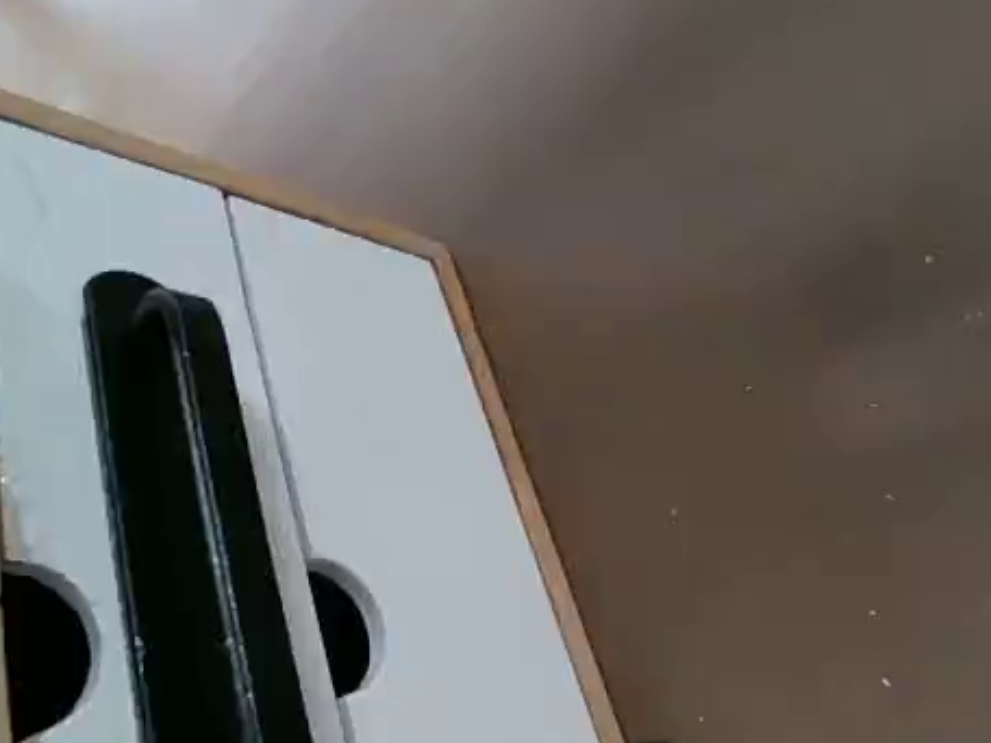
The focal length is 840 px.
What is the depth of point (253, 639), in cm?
18.6
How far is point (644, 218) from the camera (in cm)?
30.9
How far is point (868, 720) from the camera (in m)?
0.237
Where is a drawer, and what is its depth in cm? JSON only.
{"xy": [374, 628], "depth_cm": 24.9}
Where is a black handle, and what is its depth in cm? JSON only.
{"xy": [201, 650], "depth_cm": 19.2}
